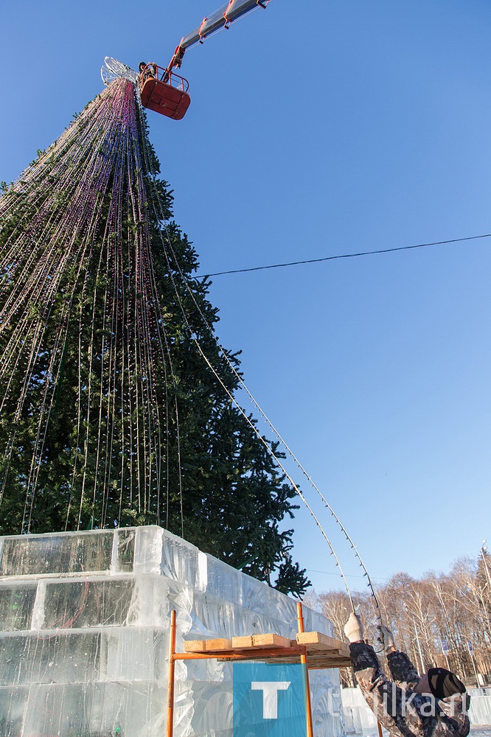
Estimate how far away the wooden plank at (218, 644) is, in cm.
417.4
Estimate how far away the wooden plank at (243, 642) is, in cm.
401.2
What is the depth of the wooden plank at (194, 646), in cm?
426.6
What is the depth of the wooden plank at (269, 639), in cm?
391.2
